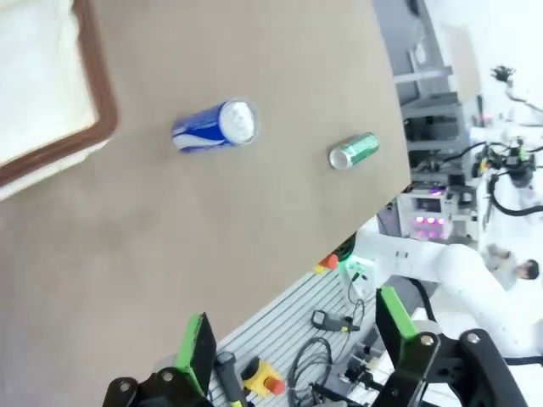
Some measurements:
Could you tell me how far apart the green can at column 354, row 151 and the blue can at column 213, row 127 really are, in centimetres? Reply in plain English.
The straight-line distance between the green can at column 354, row 151 and the blue can at column 213, row 127 is 36.8 centimetres.
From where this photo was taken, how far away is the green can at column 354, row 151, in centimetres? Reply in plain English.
In this image, the depth of the green can at column 354, row 151 is roughly 60.5 centimetres.
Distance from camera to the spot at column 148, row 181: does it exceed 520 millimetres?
No
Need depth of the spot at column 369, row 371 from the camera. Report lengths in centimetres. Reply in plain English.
From the lens, the spot at column 369, row 371 is about 91.8 centimetres away.
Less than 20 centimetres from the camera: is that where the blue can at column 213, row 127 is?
No
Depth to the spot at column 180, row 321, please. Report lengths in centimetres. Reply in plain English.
The spot at column 180, row 321 is at a depth of 43.0 centimetres.
